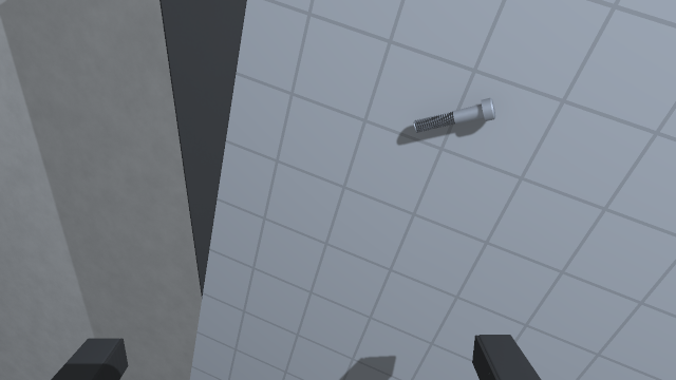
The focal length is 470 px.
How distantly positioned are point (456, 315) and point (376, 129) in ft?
0.247

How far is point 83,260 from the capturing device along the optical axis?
1.418 metres

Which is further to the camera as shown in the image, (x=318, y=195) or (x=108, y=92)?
(x=108, y=92)

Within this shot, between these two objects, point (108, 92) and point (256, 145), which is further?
point (108, 92)

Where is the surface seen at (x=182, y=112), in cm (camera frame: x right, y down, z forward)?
(-5.5, -2.8, 16.5)

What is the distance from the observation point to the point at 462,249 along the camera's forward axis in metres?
0.157

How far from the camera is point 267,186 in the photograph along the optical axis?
168 mm

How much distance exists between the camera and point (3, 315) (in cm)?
168.8

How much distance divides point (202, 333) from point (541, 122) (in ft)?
0.556

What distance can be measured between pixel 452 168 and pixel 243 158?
2.86 inches

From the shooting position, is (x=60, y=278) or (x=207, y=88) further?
(x=60, y=278)

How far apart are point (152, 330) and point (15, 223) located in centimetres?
53.5

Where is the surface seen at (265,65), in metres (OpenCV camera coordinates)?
(-0.023, -0.040, 0.148)

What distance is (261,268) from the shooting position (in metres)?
0.187

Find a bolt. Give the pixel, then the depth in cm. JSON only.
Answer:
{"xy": [457, 116], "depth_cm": 13.3}

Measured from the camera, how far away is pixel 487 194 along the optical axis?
14.6 centimetres

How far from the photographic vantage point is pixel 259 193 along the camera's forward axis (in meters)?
0.171

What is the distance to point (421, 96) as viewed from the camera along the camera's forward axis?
13.8cm
